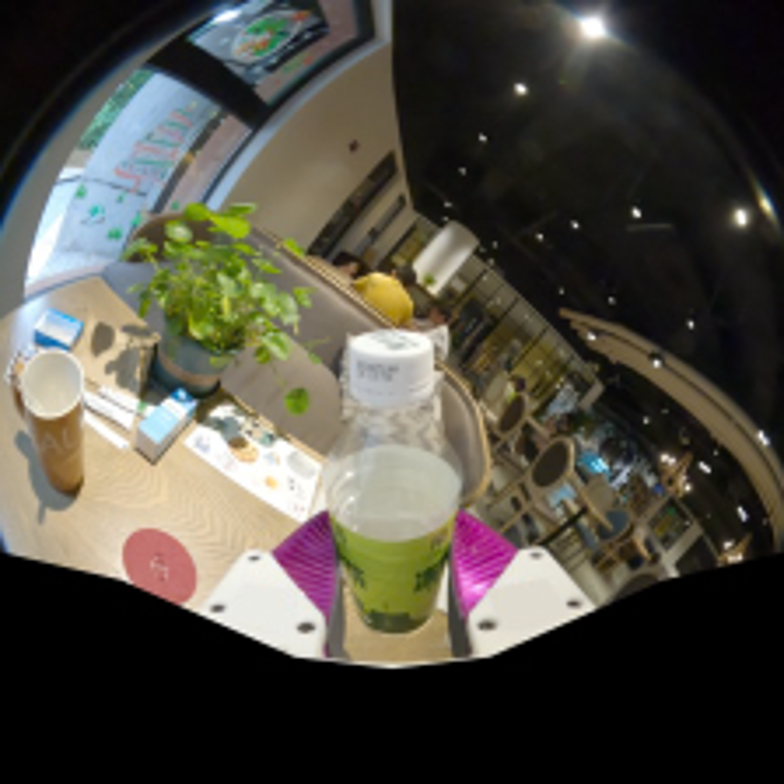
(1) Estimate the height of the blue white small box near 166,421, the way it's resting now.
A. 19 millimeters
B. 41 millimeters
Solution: B.
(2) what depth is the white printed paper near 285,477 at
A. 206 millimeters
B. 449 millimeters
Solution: B.
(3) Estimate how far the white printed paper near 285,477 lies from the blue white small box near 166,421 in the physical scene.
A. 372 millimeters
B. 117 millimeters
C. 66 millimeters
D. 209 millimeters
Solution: D.
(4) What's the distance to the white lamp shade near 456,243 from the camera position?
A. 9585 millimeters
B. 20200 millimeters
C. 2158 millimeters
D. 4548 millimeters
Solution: D.
